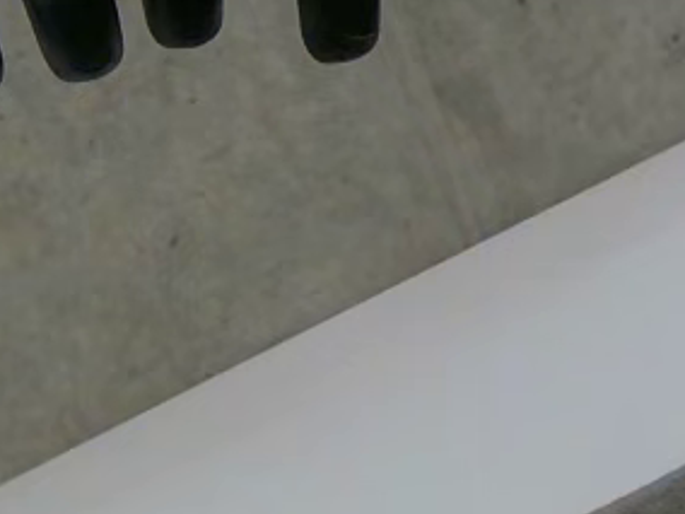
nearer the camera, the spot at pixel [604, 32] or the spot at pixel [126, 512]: the spot at pixel [126, 512]
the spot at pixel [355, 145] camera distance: 0.699 meters
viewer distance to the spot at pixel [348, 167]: 0.699 meters
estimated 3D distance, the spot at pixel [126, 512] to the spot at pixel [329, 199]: 0.279 meters
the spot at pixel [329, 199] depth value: 0.698 meters
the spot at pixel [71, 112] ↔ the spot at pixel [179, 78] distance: 0.076 meters
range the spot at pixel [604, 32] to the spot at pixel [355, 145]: 0.217 meters
